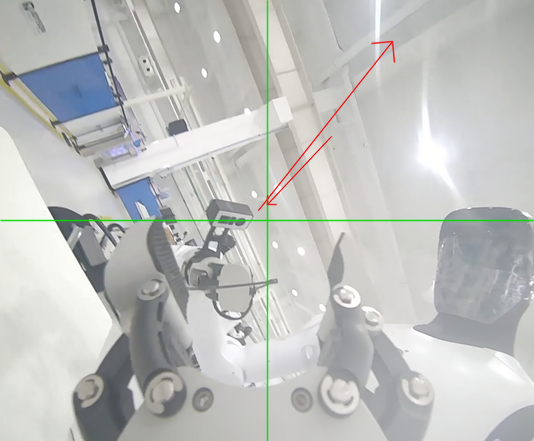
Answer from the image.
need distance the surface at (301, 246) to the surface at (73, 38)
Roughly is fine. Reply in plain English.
The distance of the surface at (301, 246) from the surface at (73, 38) is about 5.2 m.
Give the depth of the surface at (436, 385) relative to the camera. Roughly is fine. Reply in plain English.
The surface at (436, 385) is at a depth of 0.3 m.
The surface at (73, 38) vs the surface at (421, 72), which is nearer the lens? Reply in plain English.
Looking at the surface at (73, 38) and the surface at (421, 72), the camera sits closer to the surface at (73, 38).
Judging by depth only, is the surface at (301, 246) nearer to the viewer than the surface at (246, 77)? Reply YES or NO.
NO
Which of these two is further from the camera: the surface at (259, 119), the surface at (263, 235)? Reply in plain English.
Measured from the camera, the farther of the surface at (259, 119) and the surface at (263, 235) is the surface at (263, 235).
